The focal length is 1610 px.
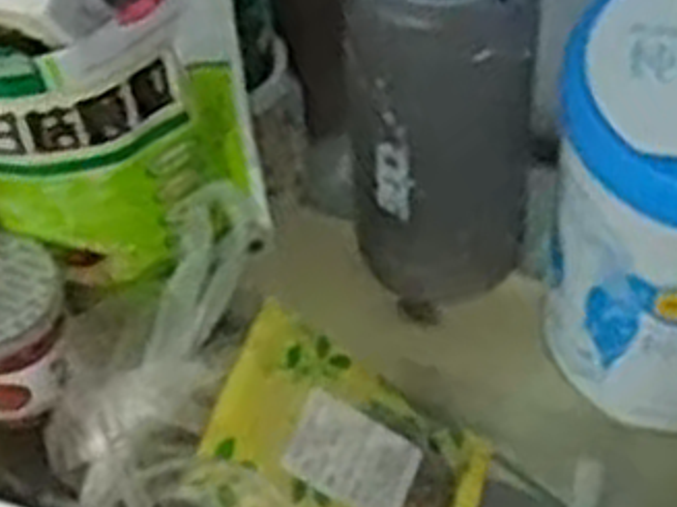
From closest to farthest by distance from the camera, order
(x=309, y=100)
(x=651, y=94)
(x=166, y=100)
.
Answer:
1. (x=651, y=94)
2. (x=166, y=100)
3. (x=309, y=100)

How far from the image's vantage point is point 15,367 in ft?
2.416

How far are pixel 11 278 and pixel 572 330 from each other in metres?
0.250

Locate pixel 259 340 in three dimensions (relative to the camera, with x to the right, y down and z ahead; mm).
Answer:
(-34, 37, 697)

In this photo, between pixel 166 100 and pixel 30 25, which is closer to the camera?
pixel 30 25

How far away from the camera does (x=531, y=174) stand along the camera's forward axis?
2.575 feet

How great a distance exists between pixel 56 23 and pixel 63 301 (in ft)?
0.555

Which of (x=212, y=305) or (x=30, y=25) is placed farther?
(x=212, y=305)

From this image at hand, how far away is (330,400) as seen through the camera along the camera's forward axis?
0.706 meters

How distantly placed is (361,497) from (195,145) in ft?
0.560

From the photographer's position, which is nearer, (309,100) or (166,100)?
(166,100)

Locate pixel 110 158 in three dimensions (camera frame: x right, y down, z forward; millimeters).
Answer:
(-97, -41, 690)

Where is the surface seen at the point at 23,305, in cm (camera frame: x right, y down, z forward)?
(-13.7, 2.2, 71.2)

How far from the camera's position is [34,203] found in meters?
0.715

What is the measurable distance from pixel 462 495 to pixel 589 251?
0.454ft

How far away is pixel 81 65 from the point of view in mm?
634

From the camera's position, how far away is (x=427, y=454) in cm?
72.4

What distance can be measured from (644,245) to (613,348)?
0.274ft

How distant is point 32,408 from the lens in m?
0.749

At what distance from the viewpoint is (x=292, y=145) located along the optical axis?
810 millimetres

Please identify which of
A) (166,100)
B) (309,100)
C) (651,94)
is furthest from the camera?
(309,100)

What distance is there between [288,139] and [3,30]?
0.212 meters

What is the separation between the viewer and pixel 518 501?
108.0 centimetres
